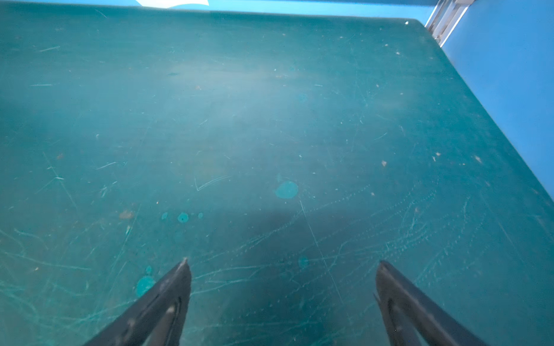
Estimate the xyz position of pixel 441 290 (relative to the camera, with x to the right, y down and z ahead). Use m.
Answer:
(0.119, 0.079, 0.145)

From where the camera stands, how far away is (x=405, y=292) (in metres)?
0.077

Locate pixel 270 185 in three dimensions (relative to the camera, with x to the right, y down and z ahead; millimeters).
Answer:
(-6, 10, 182)

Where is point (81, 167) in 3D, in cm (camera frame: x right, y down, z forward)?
(-17.7, -0.5, 18.1)

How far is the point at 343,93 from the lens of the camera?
25.0 centimetres

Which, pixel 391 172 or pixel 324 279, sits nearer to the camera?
pixel 324 279

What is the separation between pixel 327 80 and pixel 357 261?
8.18 inches

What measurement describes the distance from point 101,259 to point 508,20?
0.544 m

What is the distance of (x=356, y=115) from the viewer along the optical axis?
0.760ft

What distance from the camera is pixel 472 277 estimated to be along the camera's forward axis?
15.0 cm

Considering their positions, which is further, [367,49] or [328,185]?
[367,49]

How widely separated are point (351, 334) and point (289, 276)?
50 mm

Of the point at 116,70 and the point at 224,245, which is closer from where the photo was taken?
the point at 224,245

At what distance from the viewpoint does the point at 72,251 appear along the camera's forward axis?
147 millimetres

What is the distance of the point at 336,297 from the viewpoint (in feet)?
0.462

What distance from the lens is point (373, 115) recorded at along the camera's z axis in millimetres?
233

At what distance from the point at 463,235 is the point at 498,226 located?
0.036m

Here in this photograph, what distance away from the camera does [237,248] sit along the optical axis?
0.154 metres

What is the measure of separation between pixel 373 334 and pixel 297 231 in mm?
77

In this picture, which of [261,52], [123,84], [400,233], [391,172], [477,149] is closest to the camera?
[400,233]

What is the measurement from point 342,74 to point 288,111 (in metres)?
0.106

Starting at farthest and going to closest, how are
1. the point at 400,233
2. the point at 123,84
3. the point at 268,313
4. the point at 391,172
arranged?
the point at 123,84 → the point at 391,172 → the point at 400,233 → the point at 268,313

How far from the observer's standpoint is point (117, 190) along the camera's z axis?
172 mm
